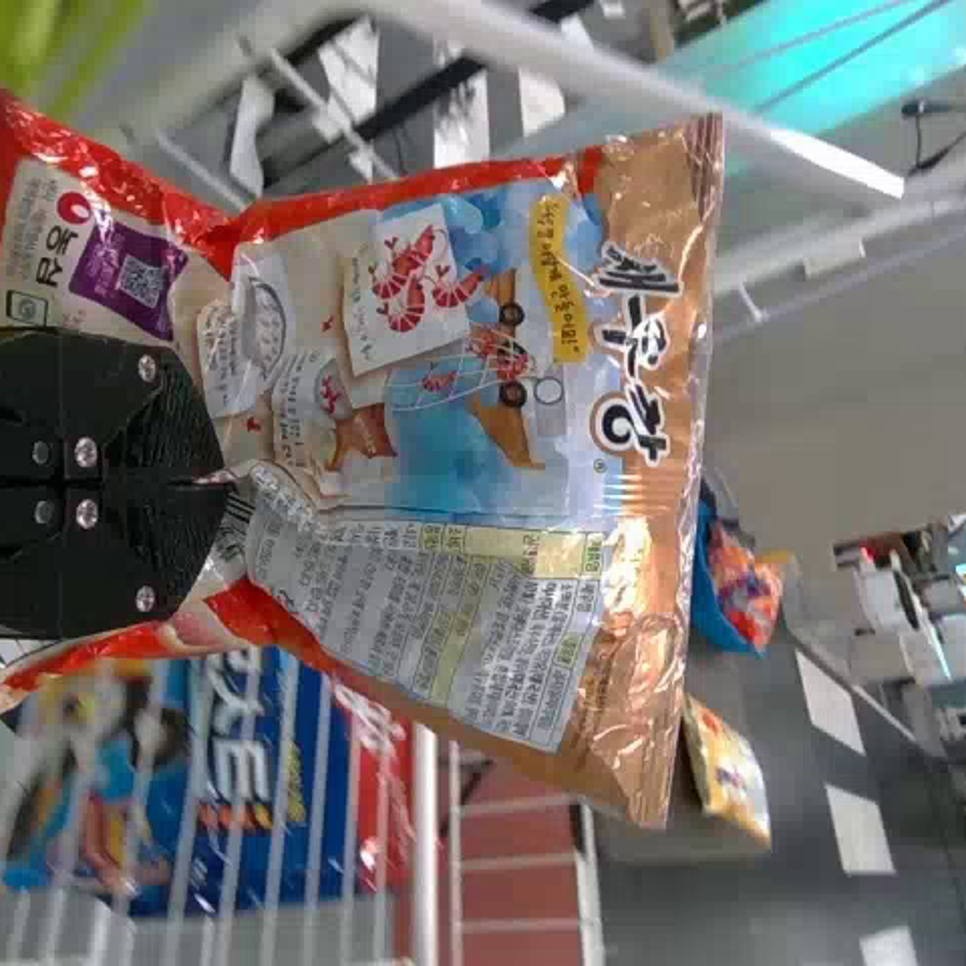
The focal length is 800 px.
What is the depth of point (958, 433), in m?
1.629
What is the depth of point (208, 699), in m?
0.396
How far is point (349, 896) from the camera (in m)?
0.395
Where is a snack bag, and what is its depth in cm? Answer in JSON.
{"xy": [196, 745], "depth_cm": 39.0}
